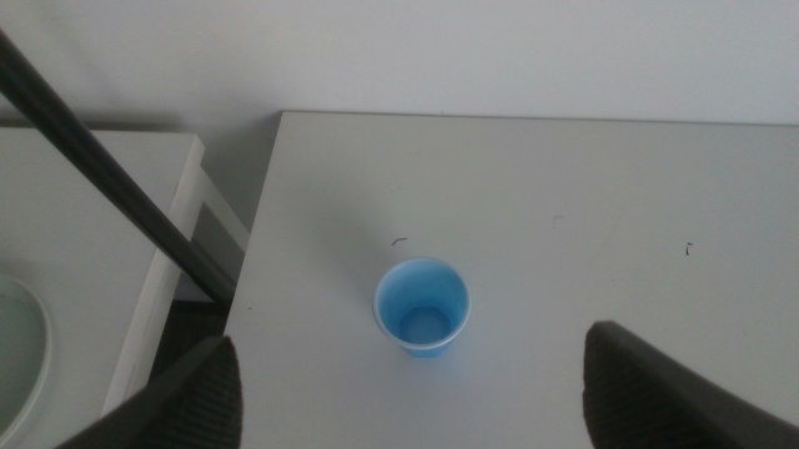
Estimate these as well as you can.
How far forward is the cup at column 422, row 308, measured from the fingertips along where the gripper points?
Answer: Approx. 33.5 cm.
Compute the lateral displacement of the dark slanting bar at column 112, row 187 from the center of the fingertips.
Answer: 18.6 cm left.
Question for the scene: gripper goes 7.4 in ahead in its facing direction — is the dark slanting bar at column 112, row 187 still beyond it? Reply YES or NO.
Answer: YES.
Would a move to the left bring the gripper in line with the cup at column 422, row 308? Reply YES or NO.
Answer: NO.
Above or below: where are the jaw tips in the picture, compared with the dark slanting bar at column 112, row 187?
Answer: Below.
